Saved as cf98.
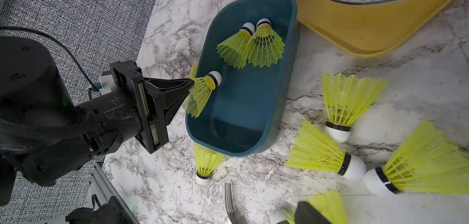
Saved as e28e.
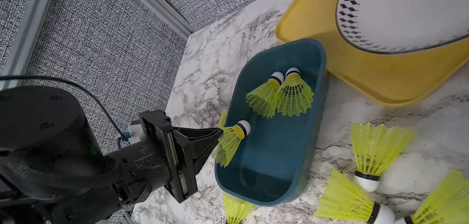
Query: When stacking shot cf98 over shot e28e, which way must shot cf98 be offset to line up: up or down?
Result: down
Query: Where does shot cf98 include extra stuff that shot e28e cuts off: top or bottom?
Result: bottom
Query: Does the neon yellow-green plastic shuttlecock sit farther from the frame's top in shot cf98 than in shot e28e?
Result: no
